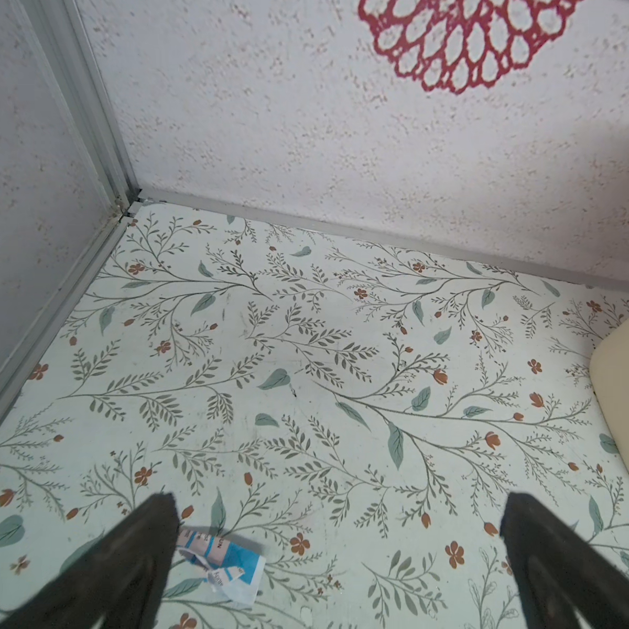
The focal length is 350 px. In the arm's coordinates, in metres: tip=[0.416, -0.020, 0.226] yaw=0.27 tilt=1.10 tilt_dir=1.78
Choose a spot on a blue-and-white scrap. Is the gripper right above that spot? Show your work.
Blue-and-white scrap: at (226, 561)
Spot straight below the gripper: (302, 565)
Gap right in the image ≈ -0.056 m
Gap up in the image ≈ 0.002 m
Image right, in the arm's axes = (cos(yaw), sin(yaw)) = (cos(0.27), sin(0.27)) = (0.964, 0.267)
Image up, in the arm's axes = (-sin(yaw), cos(yaw)) = (-0.267, 0.964)
Move = gap right × image right + gap up × image up = -0.056 × (0.964, 0.267) + 0.002 × (-0.267, 0.964) = (-0.055, -0.013) m
New position = tip + move = (0.416, -0.020) + (-0.055, -0.013) = (0.361, -0.033) m
Distance to move = √((-0.055)² + (-0.013)²) = 0.057 m
Lined up (within 0.02 m)? 0.057 ≥ 0.02, so no
